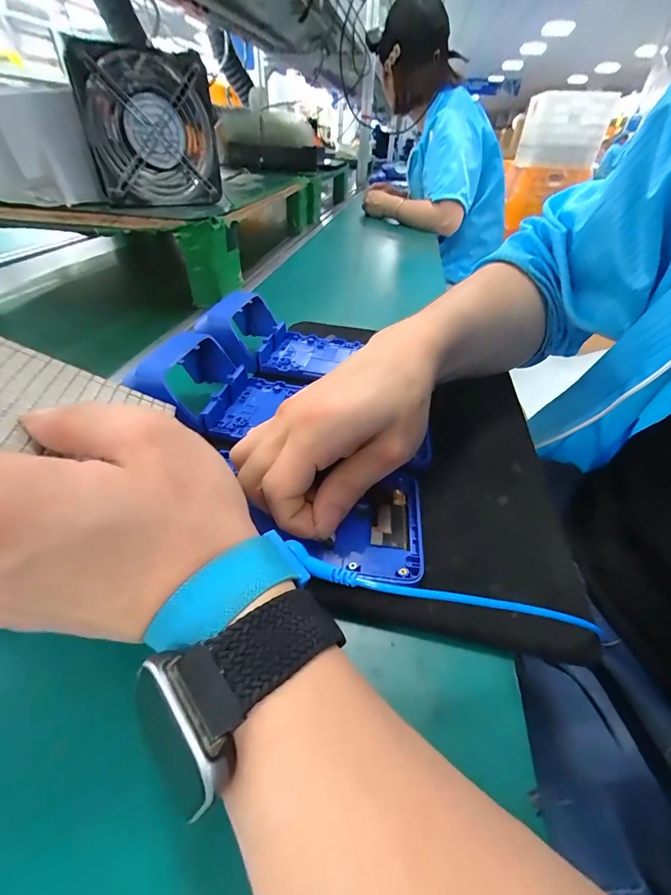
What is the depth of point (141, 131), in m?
0.42
